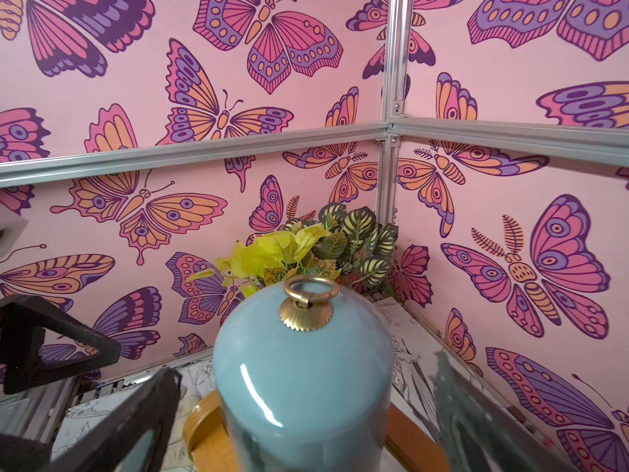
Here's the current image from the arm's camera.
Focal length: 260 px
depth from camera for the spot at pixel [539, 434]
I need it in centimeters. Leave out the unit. 43.4
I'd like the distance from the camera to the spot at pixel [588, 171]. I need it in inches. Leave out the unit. 13.0
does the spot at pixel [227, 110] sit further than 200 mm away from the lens yep
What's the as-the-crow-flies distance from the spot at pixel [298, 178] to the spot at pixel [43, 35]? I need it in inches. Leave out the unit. 16.9
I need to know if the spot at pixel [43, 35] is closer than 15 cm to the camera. nope
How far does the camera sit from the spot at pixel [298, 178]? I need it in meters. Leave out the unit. 0.568
